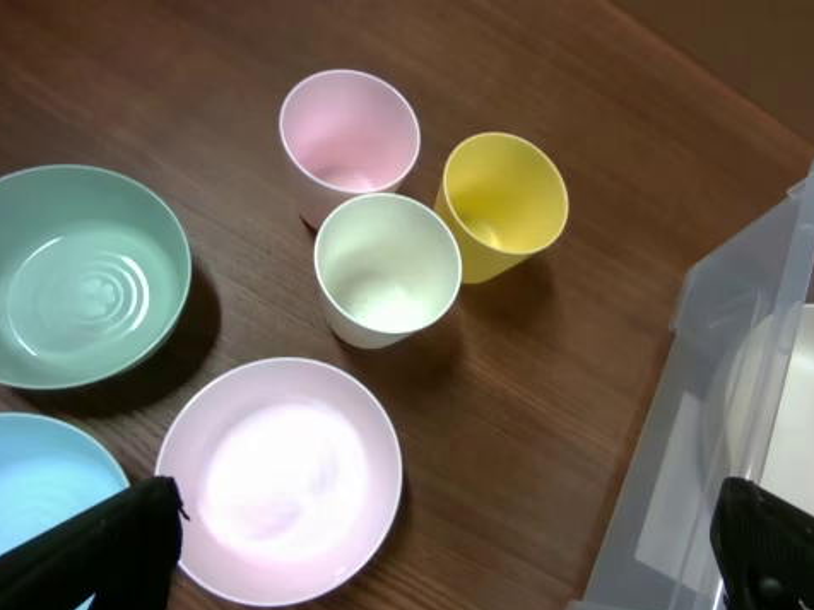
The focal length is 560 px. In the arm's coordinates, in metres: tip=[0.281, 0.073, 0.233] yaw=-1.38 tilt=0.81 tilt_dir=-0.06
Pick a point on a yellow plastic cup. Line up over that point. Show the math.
Yellow plastic cup: pixel (501, 205)
Where the gripper would land: (336, 497)
Error right in the image ≈ 0.094 m
Error up in the image ≈ 0.189 m
Image right, in the arm's axes = (cos(yaw), sin(yaw)) = (cos(-1.38), sin(-1.38)) = (0.190, -0.982)
Image up, in the arm's axes = (-sin(yaw), cos(yaw)) = (0.982, 0.190)
Move = error right * image right + error up * image up = 0.094 * (0.190, -0.982) + 0.189 * (0.982, 0.190) = (0.203, -0.056) m
New position = tip + move = (0.281, 0.073) + (0.203, -0.056) = (0.484, 0.017) m
Length of the move = sqrt(0.203^2 + (-0.056)^2) = 0.211 m
Lined up before the move (within 0.02 m)? 0.211 >= 0.02, so no
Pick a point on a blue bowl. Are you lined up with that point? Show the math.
Blue bowl: pixel (7, 470)
Where the gripper would land: (336, 497)
Error right in the image ≈ -0.166 m
Error up in the image ≈ 0.010 m
Image right, in the arm's axes = (cos(yaw), sin(yaw)) = (cos(-1.38), sin(-1.38)) = (0.190, -0.982)
Image up, in the arm's axes = (-sin(yaw), cos(yaw)) = (0.982, 0.190)
Move = error right * image right + error up * image up = -0.166 * (0.190, -0.982) + 0.010 * (0.982, 0.190) = (-0.022, 0.165) m
New position = tip + move = (0.281, 0.073) + (-0.022, 0.165) = (0.259, 0.238) m
Length of the move = sqrt((-0.022)^2 + 0.165^2) = 0.166 m
Lined up (within 0.02 m)? 0.166 >= 0.02, so no
